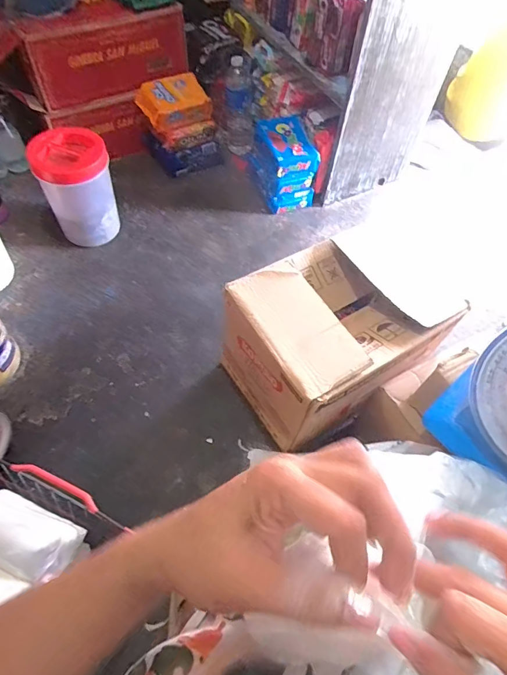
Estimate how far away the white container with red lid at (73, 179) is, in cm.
101.7
